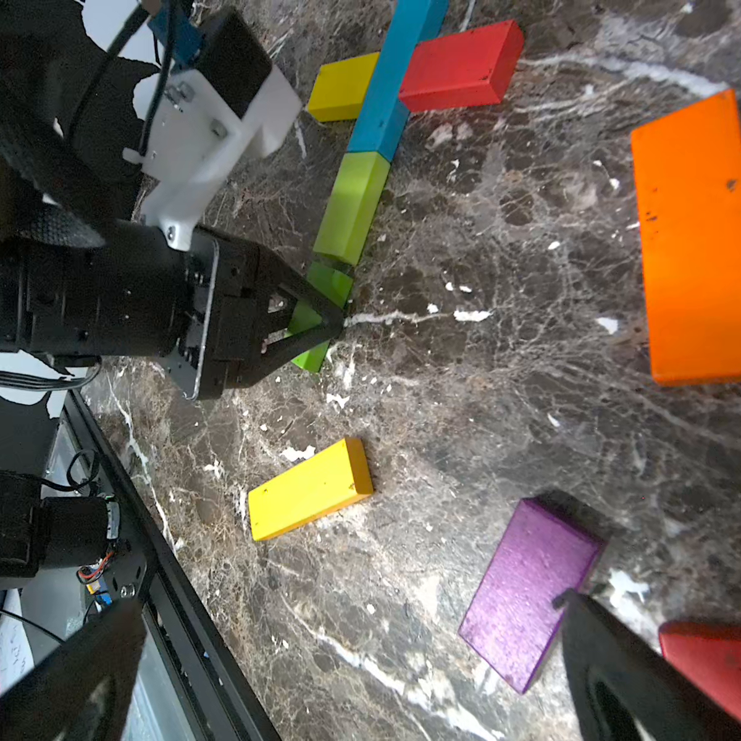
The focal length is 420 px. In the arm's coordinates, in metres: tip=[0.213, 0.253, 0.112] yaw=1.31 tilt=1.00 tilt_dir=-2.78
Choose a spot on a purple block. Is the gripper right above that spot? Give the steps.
Purple block: at (544, 557)
Spot straight below the gripper: (501, 578)
Error right in the picture ≈ 0.017 m
Error up in the picture ≈ 0.008 m
Picture right, in the arm's axes = (cos(yaw), sin(yaw)) = (cos(1.31), sin(1.31)) = (0.258, 0.966)
Picture up, in the arm's axes = (-sin(yaw), cos(yaw)) = (-0.966, 0.258)
Move = error right × picture right + error up × picture up = 0.017 × (0.258, 0.966) + 0.008 × (-0.966, 0.258) = (-0.003, 0.018) m
Target = tip + move = (0.213, 0.253) + (-0.003, 0.018) = (0.210, 0.271) m
Length of the move = √((-0.003)² + 0.018²) = 0.018 m
Lined up (within 0.02 m)? 0.018 < 0.02, so yes
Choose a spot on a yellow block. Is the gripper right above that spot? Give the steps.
Yellow block: at (318, 487)
Spot straight below the gripper: (501, 578)
Error right in the picture ≈ -0.099 m
Error up in the picture ≈ 0.034 m
Picture right, in the arm's axes = (cos(yaw), sin(yaw)) = (cos(1.31), sin(1.31)) = (0.258, 0.966)
Picture up, in the arm's axes = (-sin(yaw), cos(yaw)) = (-0.966, 0.258)
Move = error right × picture right + error up × picture up = -0.099 × (0.258, 0.966) + 0.034 × (-0.966, 0.258) = (-0.058, -0.087) m
Target = tip + move = (0.213, 0.253) + (-0.058, -0.087) = (0.155, 0.166) m
Length of the move = √((-0.058)² + (-0.087)²) = 0.105 m
Lined up (within 0.02 m)? 0.105 ≥ 0.02, so no
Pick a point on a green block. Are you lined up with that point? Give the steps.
Green block: at (364, 171)
Spot straight below the gripper: (501, 578)
Error right in the picture ≈ -0.060 m
Error up in the picture ≈ 0.205 m
Picture right, in the arm's axes = (cos(yaw), sin(yaw)) = (cos(1.31), sin(1.31)) = (0.258, 0.966)
Picture up, in the arm's axes = (-sin(yaw), cos(yaw)) = (-0.966, 0.258)
Move = error right × picture right + error up × picture up = -0.060 × (0.258, 0.966) + 0.205 × (-0.966, 0.258) = (-0.214, -0.005) m
Target = tip + move = (0.213, 0.253) + (-0.214, -0.005) = (-0.001, 0.248) m
Length of the move = √((-0.214)² + (-0.005)²) = 0.214 m
Lined up (within 0.02 m)? 0.214 ≥ 0.02, so no
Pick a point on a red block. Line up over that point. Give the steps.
Red block: at (462, 65)
Spot straight below the gripper: (501, 578)
Error right in the picture ≈ 0.006 m (measured parallel to the ground, though from here the point appears left of the landing spot)
Error up in the picture ≈ 0.225 m
Picture right, in the arm's axes = (cos(yaw), sin(yaw)) = (cos(1.31), sin(1.31)) = (0.258, 0.966)
Picture up, in the arm's axes = (-sin(yaw), cos(yaw)) = (-0.966, 0.258)
Move = error right × picture right + error up × picture up = 0.006 × (0.258, 0.966) + 0.225 × (-0.966, 0.258) = (-0.216, 0.064) m
Target = tip + move = (0.213, 0.253) + (-0.216, 0.064) = (-0.003, 0.317) m
Length of the move = √((-0.216)² + 0.064²) = 0.225 m
Lined up already (within 0.02 m)? 0.225 ≥ 0.02, so no
